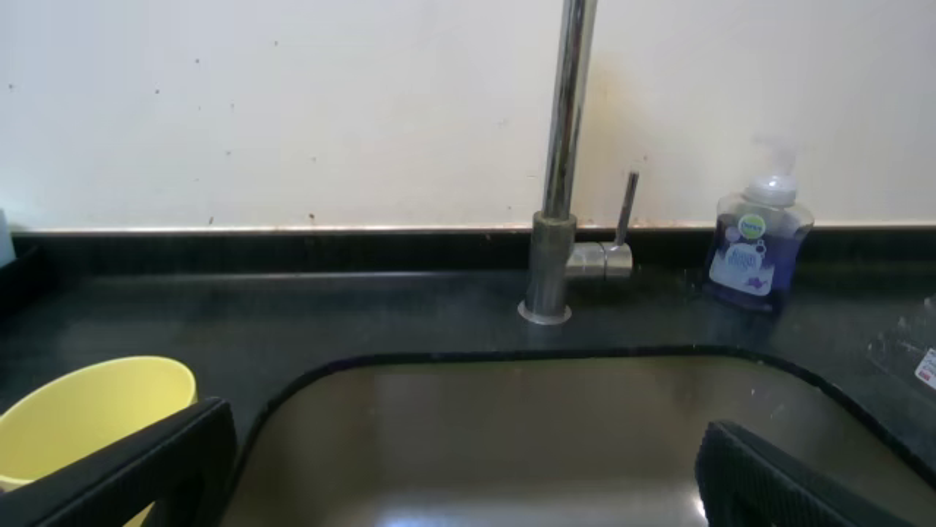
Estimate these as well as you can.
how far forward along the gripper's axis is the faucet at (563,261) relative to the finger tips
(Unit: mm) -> 263 mm
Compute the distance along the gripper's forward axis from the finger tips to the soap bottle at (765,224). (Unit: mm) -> 312 mm
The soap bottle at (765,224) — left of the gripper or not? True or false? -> false
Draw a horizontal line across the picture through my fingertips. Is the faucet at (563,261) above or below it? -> above
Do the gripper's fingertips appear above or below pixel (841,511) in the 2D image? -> above
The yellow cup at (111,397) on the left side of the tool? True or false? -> true
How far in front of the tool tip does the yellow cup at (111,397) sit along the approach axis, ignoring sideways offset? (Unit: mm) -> 84 mm
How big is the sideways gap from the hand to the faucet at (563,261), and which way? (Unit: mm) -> right 59 mm
